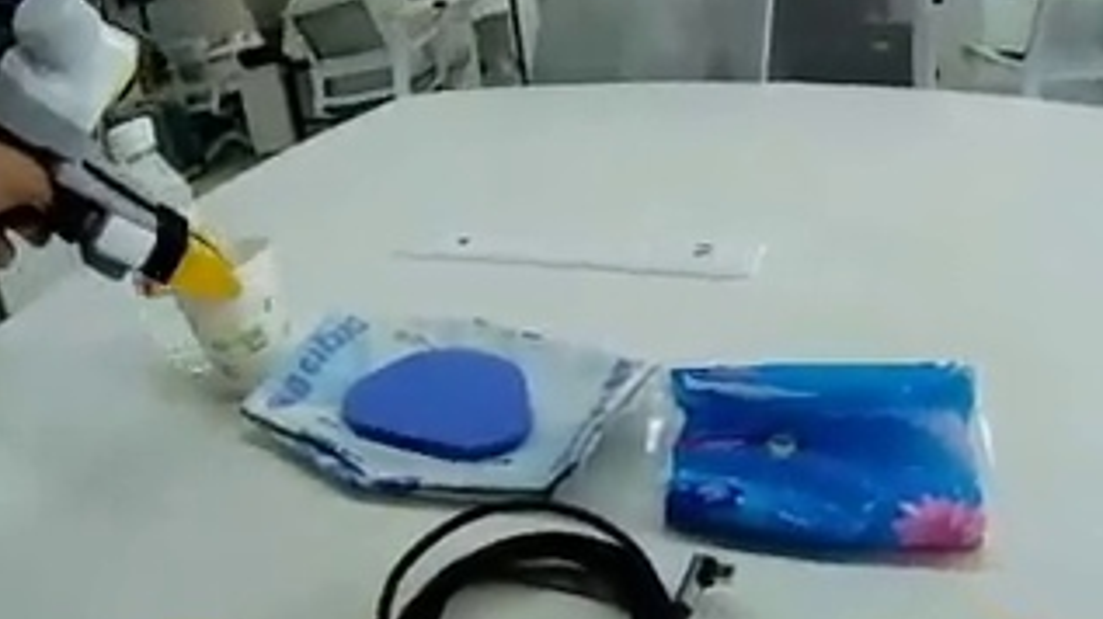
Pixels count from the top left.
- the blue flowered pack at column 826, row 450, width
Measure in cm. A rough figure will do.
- 8 cm.
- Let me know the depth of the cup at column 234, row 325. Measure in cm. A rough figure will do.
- 42 cm.
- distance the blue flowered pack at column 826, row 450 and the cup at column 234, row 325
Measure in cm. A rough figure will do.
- 35 cm.
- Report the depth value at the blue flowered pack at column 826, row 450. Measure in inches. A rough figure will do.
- 12 in.
